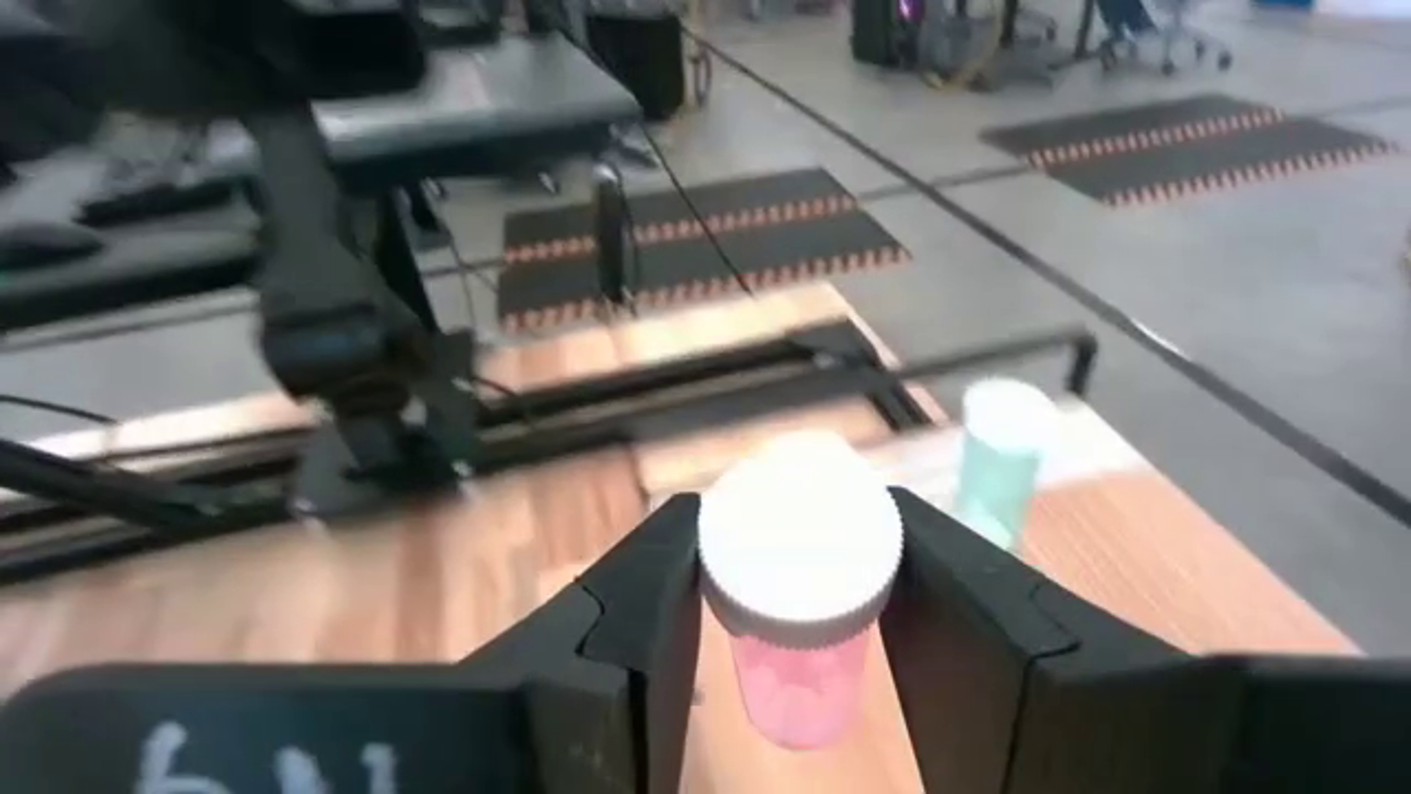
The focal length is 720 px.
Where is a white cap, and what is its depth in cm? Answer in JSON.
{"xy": [801, 519], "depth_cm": 9.0}
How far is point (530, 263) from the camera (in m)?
2.782
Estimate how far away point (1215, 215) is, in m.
2.803
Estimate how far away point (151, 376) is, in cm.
228.3
